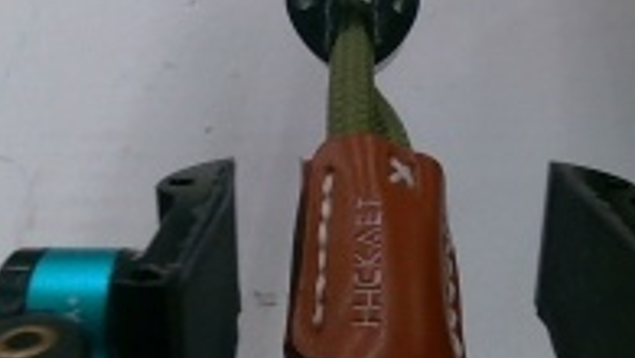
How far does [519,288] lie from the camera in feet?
0.83

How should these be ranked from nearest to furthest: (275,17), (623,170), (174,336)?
(174,336)
(623,170)
(275,17)

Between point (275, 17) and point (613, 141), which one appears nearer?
point (613, 141)

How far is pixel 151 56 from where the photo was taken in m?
0.33

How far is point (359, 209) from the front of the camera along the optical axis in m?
0.09

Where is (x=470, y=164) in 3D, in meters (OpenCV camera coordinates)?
(0.061, -0.006, 0.284)

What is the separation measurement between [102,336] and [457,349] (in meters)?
0.04

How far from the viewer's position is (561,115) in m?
0.30

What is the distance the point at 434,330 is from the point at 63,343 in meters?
0.04

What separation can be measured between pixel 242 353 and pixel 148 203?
7.6 centimetres

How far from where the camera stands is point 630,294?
0.08 m

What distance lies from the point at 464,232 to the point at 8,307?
0.685 feet

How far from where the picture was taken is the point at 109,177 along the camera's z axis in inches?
11.47

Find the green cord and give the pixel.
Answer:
(356, 86)

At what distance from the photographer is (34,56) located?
0.33 metres

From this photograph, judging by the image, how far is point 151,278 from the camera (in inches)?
2.98

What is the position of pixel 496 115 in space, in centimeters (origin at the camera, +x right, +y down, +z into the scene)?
(7.5, -2.7, 29.8)

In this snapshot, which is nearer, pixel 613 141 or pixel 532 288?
pixel 532 288
